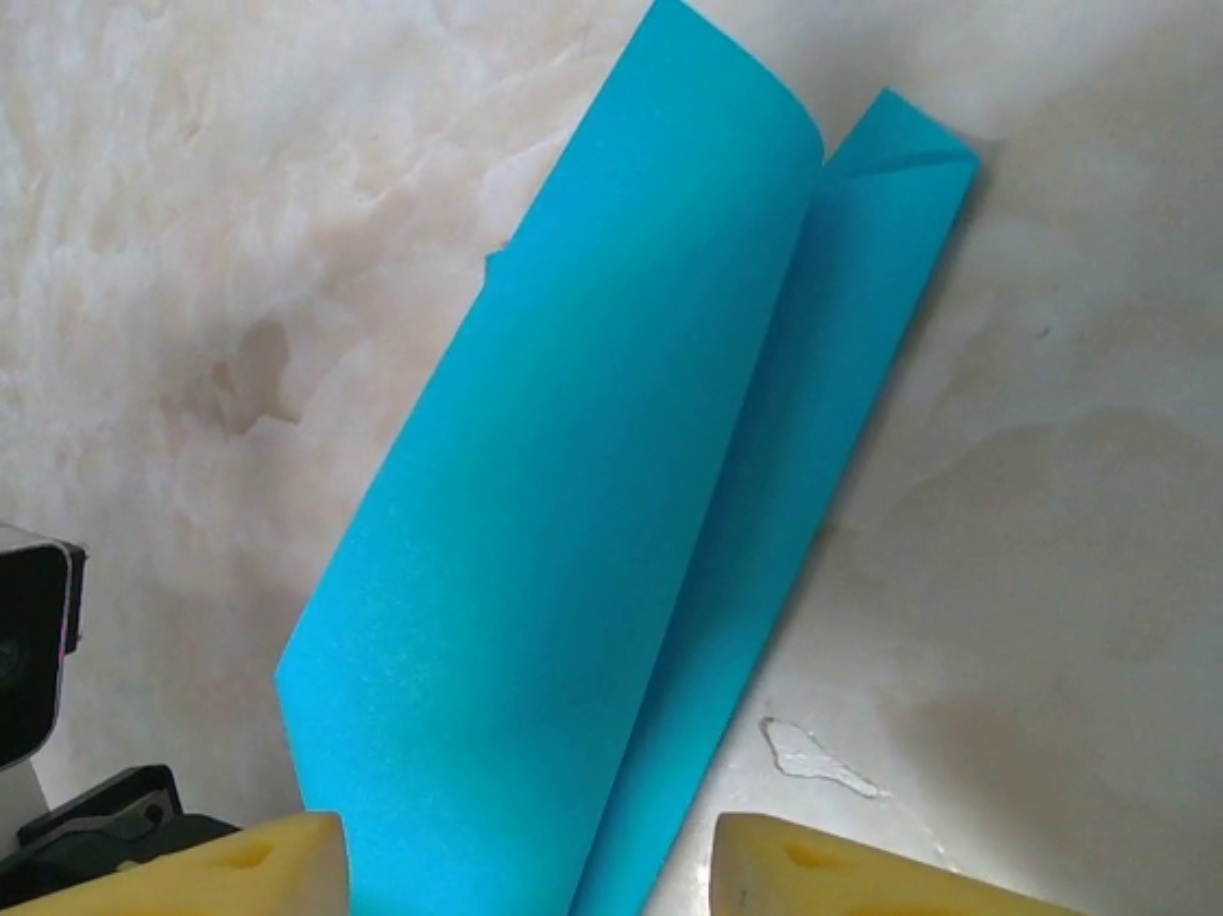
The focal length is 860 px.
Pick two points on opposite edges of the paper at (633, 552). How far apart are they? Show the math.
True size ≈ 5.4 cm
Opposite edges: (397, 442), (773, 617)
Size in pixels = √((773 − 397)² + (617 − 442)²) = 415 px
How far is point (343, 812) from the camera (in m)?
0.12
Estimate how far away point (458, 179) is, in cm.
15.7
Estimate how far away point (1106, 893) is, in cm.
9.0
